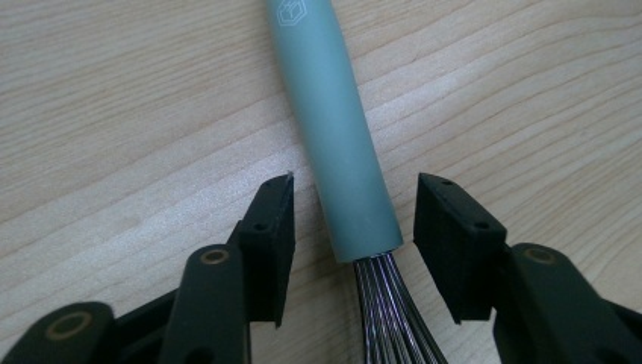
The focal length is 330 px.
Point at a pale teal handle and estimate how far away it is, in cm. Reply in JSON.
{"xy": [312, 56], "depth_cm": 10.7}
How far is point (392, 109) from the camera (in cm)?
13.2
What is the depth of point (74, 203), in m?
0.118
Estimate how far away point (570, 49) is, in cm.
14.1
